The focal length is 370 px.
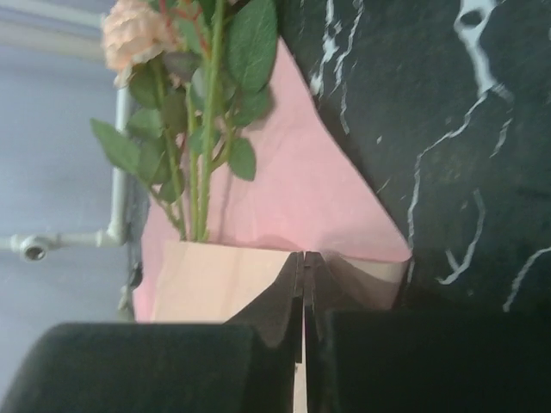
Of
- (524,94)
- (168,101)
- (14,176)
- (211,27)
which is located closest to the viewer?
(524,94)

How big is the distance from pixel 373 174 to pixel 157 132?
239 millimetres

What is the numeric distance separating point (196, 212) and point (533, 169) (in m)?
0.228

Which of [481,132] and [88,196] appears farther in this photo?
[88,196]

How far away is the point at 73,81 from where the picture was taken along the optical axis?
0.751 meters

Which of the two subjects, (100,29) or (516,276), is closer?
(516,276)

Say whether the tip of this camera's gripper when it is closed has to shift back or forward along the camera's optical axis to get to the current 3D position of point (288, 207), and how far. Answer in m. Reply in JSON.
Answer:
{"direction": "forward", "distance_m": 0.028}

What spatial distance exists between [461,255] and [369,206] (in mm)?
39

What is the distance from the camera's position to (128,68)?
0.314 metres

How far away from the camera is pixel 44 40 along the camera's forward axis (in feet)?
2.352

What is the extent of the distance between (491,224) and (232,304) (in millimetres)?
169

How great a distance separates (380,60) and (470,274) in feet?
0.250

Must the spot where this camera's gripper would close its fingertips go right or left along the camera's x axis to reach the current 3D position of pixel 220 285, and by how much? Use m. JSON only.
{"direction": "left", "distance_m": 0.046}

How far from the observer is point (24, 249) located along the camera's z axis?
654mm

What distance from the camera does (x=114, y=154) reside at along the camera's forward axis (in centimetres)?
32.2

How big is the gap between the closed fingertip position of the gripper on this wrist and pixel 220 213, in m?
0.123

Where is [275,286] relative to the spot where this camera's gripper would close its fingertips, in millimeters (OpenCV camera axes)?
(-12, 1, -46)

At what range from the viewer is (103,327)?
35 millimetres

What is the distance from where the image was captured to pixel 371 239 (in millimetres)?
126

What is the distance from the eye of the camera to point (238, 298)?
219 mm

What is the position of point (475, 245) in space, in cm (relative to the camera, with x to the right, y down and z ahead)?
(5.2, 1.0, 9.2)

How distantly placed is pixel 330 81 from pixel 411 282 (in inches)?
3.40

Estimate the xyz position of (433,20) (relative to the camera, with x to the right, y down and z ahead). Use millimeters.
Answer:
(46, -54, 104)

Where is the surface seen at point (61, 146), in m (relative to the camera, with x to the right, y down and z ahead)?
(-0.415, -0.117, 0.768)

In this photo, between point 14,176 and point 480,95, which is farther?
point 14,176

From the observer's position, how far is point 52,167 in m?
0.769

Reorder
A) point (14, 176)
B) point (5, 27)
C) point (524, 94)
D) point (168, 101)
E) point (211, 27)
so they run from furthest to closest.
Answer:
point (14, 176), point (5, 27), point (168, 101), point (211, 27), point (524, 94)
